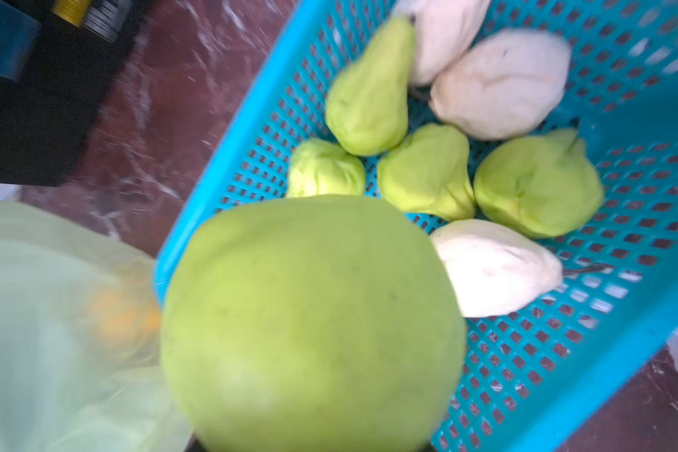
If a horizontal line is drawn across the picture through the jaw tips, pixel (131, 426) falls below it.
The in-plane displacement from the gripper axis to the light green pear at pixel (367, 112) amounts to 0.043 m to the right and 0.071 m up.
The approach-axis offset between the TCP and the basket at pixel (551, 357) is 0.045 m.
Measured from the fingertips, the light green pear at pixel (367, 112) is 0.173 m away.
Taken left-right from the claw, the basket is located 0.148 m to the right.
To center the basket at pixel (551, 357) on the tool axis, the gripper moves 0.148 m to the right and 0.051 m down.
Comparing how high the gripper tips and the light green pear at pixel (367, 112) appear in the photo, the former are lower.
